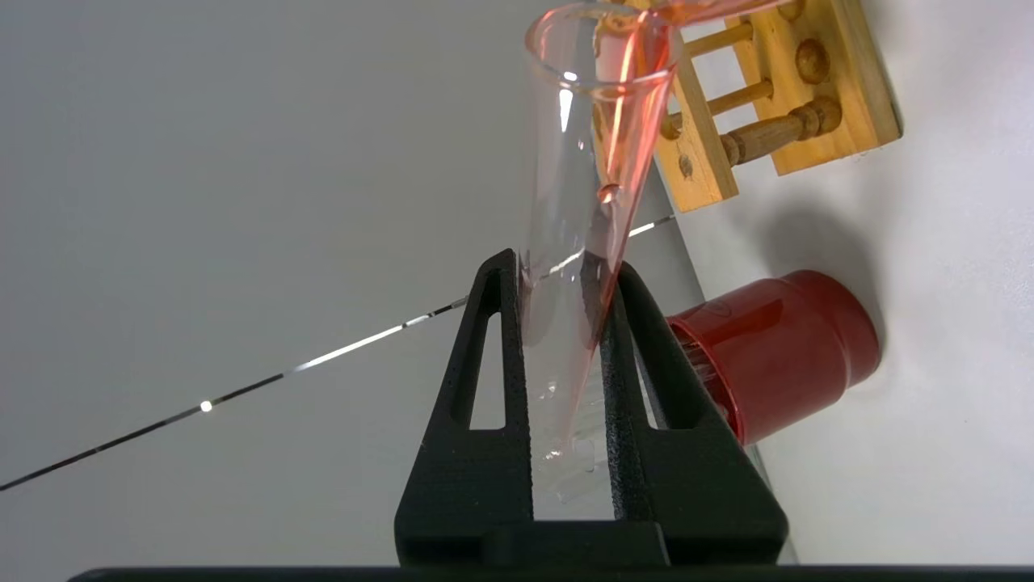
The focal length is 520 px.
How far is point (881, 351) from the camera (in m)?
0.271
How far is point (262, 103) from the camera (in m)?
0.384
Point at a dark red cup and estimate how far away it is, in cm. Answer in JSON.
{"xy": [780, 344], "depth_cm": 26.0}
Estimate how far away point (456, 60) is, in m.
0.406
